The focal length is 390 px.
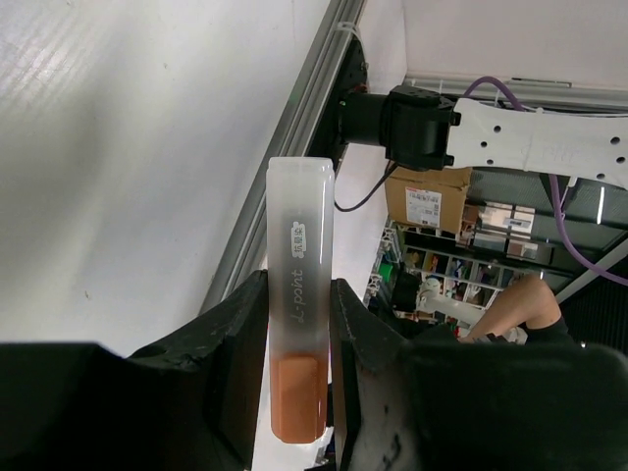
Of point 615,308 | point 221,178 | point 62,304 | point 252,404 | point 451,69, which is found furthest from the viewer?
point 615,308

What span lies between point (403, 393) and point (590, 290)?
4373mm

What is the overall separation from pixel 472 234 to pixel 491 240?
213mm

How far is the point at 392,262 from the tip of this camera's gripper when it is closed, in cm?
88.9

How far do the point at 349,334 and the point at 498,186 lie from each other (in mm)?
4241

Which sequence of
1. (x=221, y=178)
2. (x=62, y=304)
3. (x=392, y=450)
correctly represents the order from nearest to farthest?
1. (x=392, y=450)
2. (x=62, y=304)
3. (x=221, y=178)

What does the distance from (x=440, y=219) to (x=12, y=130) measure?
789 millimetres

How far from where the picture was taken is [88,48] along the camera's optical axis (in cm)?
19.2

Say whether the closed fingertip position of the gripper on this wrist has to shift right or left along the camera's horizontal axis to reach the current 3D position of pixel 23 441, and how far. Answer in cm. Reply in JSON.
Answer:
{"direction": "left", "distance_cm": 1.6}

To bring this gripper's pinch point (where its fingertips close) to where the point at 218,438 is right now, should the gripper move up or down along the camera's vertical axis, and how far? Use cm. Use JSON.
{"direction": "down", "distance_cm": 2.1}

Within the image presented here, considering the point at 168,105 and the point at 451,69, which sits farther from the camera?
the point at 451,69

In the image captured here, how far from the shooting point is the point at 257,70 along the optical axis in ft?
1.074

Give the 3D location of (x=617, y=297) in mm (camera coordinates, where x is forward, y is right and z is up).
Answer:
(3266, 2603, -503)

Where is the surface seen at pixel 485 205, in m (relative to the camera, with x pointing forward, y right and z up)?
(4.172, 1.860, 0.365)

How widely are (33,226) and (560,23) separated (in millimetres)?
722

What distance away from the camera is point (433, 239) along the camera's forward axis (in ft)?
14.703

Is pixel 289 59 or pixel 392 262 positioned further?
pixel 392 262

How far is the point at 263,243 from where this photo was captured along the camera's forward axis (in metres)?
0.398

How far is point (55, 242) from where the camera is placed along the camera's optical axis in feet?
0.647

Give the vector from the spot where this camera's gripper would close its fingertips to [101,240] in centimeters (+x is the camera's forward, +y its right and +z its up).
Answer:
(7.2, -11.7, 1.6)

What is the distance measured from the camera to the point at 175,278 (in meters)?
0.288

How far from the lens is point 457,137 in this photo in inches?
16.09

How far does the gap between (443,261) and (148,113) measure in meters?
4.566

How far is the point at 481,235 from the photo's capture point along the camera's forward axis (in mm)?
4307

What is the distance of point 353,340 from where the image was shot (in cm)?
8.2

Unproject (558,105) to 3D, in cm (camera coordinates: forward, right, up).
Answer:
(68.1, 43.7, 23.9)

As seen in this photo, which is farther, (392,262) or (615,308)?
(615,308)
